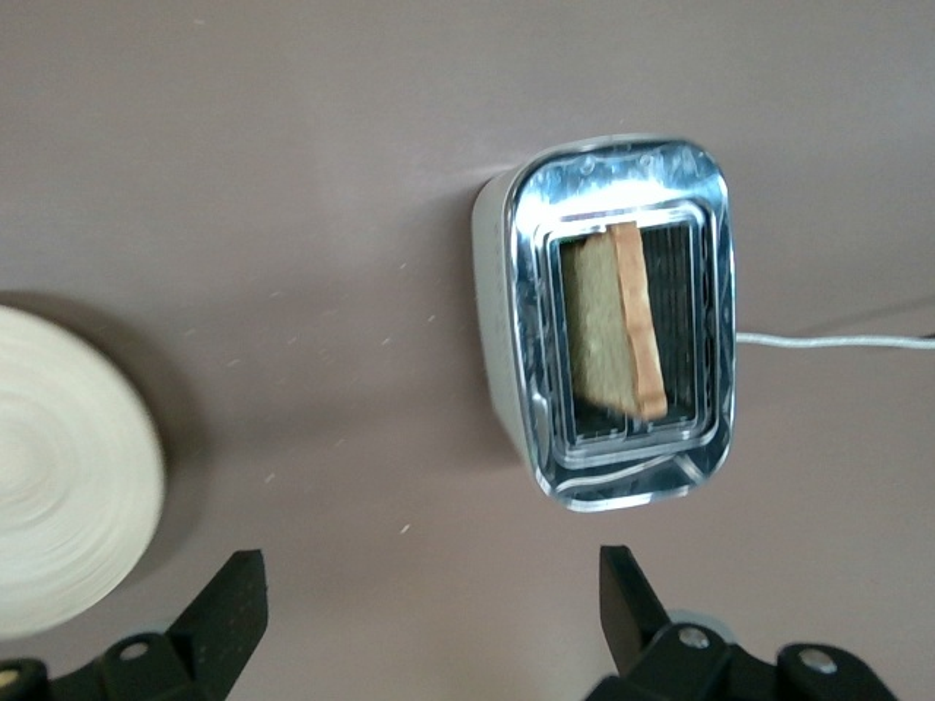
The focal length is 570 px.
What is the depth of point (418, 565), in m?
0.588
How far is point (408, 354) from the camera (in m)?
0.537
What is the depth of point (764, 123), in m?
0.533
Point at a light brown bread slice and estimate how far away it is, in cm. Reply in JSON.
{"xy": [608, 314], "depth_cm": 34.4}
